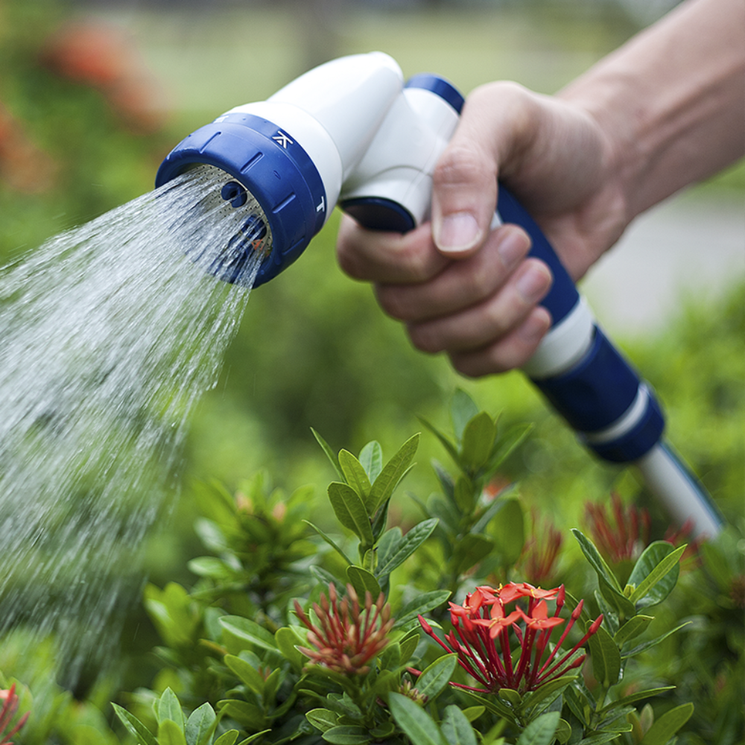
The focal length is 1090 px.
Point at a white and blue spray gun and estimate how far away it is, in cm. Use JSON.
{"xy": [392, 191], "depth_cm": 44.3}
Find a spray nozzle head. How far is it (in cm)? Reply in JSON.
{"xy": [254, 192], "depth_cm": 35.7}
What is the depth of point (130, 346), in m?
0.372
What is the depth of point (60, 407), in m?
0.376
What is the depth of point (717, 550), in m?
0.408
